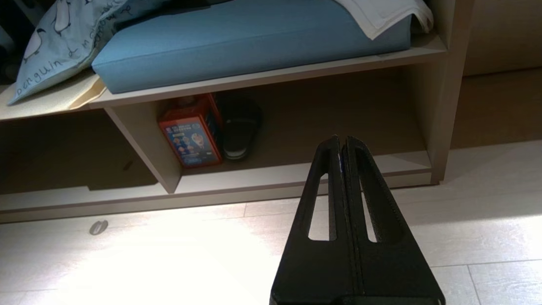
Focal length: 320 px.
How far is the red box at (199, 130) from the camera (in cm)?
94.9
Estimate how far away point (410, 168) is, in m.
0.903
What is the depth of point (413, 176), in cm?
91.9
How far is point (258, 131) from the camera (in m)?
1.135
